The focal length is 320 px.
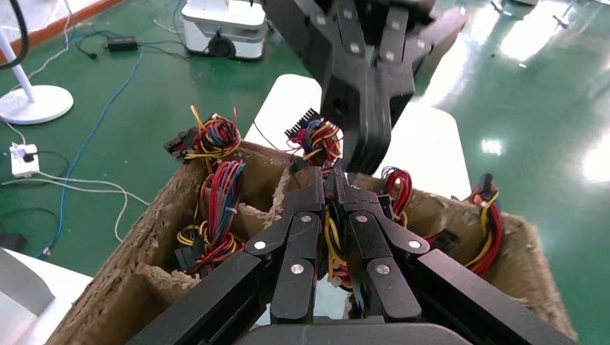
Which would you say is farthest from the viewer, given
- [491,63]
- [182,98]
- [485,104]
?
[491,63]

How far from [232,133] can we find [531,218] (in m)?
1.99

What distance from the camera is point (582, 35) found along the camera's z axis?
4.04m

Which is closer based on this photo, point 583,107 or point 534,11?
point 583,107

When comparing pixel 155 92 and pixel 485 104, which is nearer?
pixel 155 92

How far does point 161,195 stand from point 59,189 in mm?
1534

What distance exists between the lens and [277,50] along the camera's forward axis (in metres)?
2.67

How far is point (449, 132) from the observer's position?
36.25 inches

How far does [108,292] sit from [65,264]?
1.29m

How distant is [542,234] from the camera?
5.557 feet

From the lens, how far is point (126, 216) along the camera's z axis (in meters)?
1.42

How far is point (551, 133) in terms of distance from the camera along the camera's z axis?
94.21 inches

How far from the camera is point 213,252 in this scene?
31.0cm

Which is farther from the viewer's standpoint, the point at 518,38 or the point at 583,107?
the point at 518,38

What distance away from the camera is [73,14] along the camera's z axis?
8.292 ft

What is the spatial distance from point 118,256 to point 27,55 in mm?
2723

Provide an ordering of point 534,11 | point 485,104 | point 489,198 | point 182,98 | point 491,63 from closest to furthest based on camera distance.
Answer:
point 489,198, point 182,98, point 485,104, point 491,63, point 534,11

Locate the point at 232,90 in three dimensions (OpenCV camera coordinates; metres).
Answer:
(-0.503, -0.568, 2.197)

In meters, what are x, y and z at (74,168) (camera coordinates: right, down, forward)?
(-1.145, -0.022, 1.567)

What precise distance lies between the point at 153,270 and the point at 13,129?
6.637 ft

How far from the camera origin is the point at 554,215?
1802 mm

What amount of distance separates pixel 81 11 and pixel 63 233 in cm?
218.9

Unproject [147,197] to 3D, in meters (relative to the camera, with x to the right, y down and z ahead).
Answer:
(-0.747, 0.118, 1.504)
